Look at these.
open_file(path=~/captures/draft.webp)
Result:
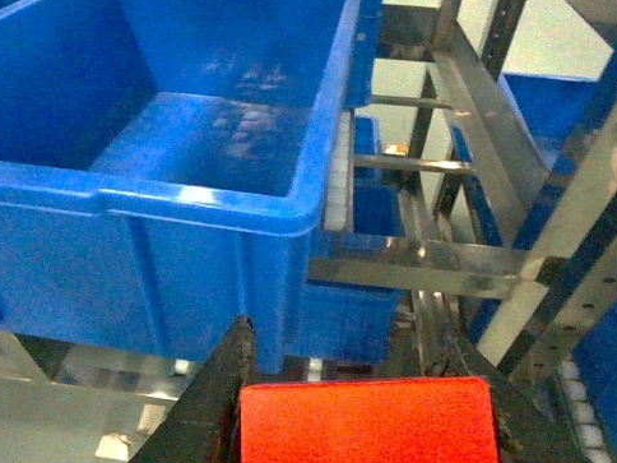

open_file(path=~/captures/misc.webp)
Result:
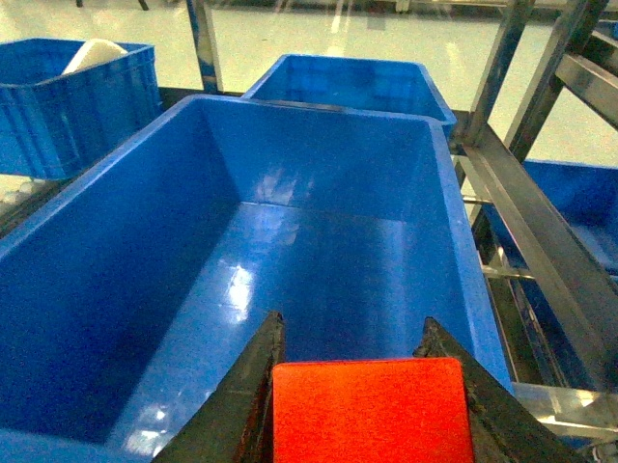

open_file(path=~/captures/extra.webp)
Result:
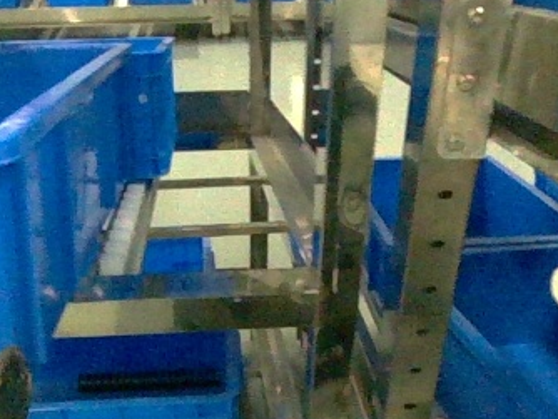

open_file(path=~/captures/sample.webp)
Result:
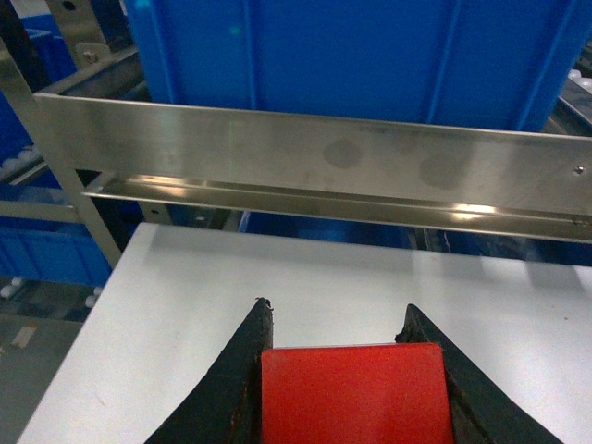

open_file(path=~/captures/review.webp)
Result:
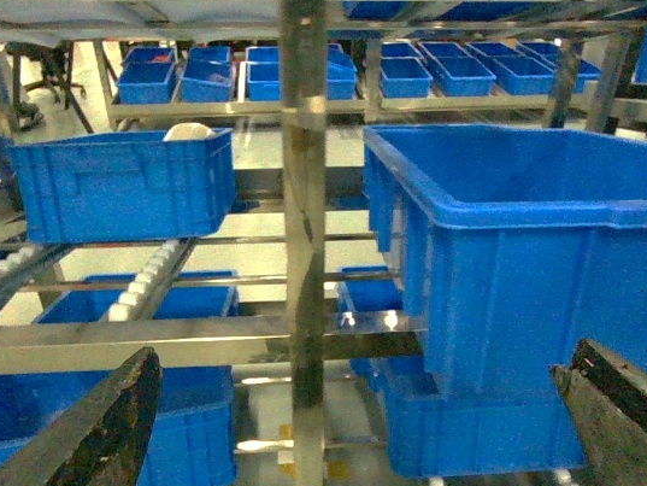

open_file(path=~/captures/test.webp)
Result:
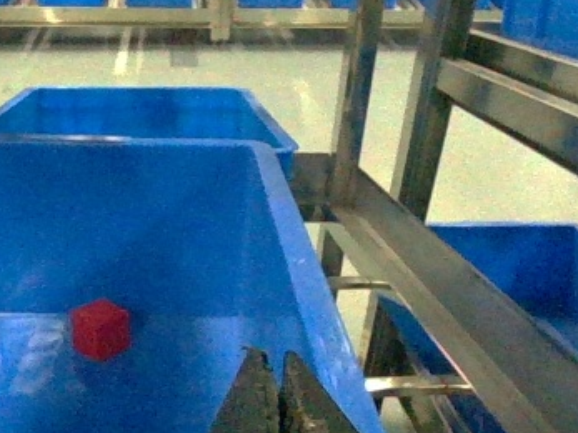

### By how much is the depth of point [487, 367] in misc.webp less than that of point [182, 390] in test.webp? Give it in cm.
29.8

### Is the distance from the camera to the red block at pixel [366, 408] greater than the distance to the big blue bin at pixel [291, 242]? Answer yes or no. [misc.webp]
no

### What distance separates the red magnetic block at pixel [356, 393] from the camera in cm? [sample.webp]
6.5

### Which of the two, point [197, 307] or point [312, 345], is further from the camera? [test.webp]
point [197, 307]

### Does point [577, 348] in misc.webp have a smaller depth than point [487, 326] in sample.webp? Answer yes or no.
no

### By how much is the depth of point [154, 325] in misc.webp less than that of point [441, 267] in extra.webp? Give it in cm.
18.1

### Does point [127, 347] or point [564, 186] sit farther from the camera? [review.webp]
point [564, 186]

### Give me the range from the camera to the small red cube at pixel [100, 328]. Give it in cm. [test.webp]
53.1

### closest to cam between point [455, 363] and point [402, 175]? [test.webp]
point [455, 363]

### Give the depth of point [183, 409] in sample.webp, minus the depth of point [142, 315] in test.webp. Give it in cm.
-54.2

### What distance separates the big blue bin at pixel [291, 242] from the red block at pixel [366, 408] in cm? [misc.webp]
50.2

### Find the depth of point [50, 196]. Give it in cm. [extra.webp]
45.5

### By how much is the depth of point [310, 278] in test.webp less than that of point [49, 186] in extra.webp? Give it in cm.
11.6

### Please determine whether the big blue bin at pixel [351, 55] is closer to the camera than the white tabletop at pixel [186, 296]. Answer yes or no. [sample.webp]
yes

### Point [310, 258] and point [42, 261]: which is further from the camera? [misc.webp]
point [310, 258]

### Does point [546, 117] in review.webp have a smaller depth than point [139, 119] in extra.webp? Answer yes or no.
no

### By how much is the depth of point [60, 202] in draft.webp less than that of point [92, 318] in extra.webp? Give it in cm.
29.3

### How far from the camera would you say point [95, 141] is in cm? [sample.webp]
31.8

